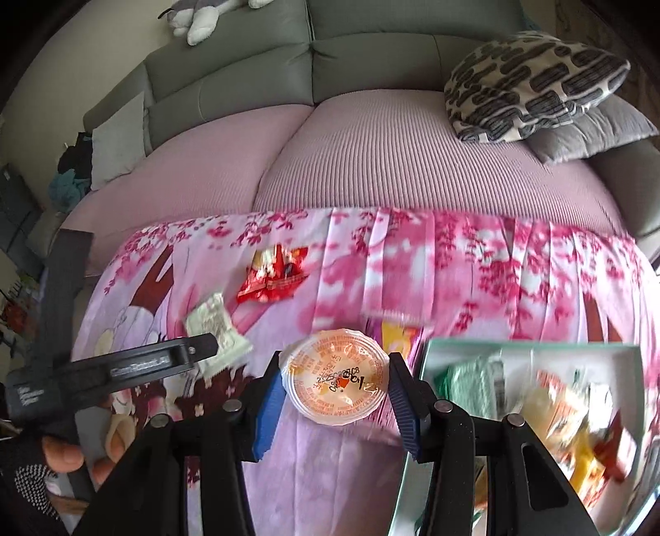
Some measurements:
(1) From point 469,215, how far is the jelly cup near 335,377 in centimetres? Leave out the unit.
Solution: 27
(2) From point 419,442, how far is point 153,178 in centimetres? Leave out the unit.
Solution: 78
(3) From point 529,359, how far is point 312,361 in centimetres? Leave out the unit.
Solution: 17
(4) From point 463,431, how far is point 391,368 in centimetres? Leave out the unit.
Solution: 4
